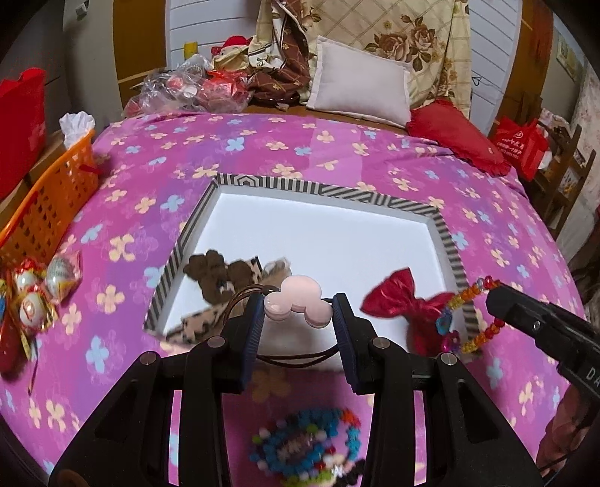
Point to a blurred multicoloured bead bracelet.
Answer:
(304, 450)

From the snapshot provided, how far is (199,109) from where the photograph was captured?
0.589m

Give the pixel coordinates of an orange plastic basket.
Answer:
(49,202)

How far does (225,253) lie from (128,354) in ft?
0.528

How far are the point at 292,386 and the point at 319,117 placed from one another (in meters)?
0.750

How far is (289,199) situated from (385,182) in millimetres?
192

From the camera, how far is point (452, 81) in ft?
2.077

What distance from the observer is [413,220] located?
1.050ft

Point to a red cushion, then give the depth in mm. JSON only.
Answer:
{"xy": [454, 135], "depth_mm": 575}

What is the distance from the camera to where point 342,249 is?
10.81 inches

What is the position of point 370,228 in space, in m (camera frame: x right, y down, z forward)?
(0.099, -0.023, 0.301)

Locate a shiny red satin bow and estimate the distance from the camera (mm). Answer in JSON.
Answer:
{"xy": [405, 304], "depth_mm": 217}

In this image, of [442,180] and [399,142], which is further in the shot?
[399,142]

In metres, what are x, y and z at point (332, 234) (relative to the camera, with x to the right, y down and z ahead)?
(0.044, -0.014, 0.289)

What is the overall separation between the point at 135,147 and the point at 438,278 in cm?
64.1

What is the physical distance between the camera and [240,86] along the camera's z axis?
25.38 inches

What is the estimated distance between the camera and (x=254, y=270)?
0.228 metres

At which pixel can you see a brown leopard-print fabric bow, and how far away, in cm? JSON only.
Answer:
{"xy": [221, 277], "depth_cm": 21.1}

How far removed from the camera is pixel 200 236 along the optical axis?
26.7 centimetres

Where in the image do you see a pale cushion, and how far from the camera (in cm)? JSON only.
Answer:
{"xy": [360, 90], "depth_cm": 68.0}

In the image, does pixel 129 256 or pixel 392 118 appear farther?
pixel 392 118

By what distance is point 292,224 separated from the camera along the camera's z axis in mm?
293
